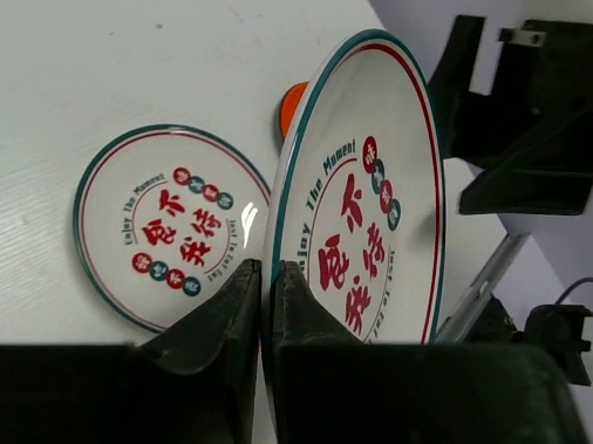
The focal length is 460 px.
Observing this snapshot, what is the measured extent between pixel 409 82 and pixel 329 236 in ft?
0.293

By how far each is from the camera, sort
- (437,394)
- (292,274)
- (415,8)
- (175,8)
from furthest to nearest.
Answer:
(415,8), (175,8), (292,274), (437,394)

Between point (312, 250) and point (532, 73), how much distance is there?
0.692ft

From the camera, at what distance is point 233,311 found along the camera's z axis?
0.098 meters

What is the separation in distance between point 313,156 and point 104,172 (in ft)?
0.869

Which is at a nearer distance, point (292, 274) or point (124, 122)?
point (292, 274)

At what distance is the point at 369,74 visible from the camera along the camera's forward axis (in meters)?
0.198

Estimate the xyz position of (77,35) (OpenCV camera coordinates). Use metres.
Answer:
(-0.206, -0.176, 0.425)

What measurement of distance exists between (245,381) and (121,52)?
436 millimetres

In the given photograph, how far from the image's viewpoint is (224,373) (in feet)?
0.224

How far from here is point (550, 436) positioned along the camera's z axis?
31mm

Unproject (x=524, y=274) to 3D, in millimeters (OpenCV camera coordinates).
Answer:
(372, 86, 756)

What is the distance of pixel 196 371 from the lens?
0.052 meters

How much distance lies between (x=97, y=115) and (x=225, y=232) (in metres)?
0.160

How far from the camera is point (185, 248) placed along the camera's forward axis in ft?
1.379

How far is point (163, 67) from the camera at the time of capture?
470 millimetres

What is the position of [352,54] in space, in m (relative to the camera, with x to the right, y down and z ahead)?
(0.021, -0.063, 0.173)

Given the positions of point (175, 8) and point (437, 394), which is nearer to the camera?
point (437, 394)

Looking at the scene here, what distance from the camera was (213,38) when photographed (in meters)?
0.522

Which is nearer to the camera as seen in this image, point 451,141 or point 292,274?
point 292,274

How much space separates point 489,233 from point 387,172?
0.566 metres

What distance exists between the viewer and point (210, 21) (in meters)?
0.526

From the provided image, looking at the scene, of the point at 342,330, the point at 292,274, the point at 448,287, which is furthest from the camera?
the point at 448,287
